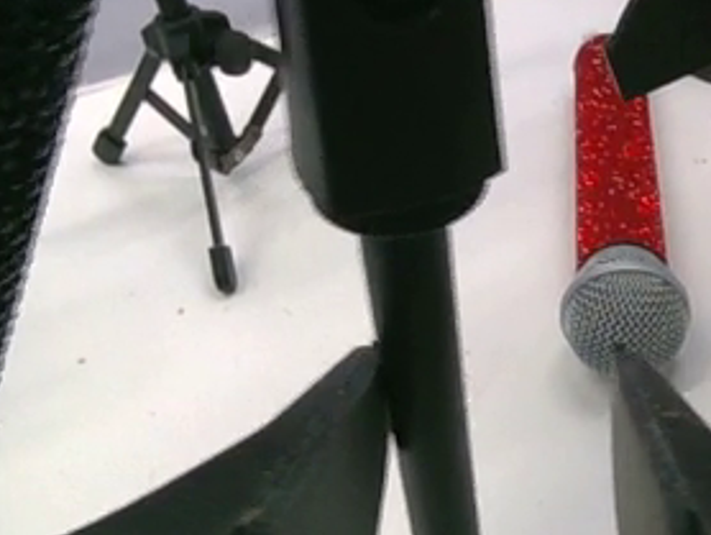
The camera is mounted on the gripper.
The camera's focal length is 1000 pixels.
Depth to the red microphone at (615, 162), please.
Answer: ~18 inches
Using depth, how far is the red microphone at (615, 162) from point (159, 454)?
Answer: ~9 inches
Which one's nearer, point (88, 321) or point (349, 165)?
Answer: Point (349, 165)
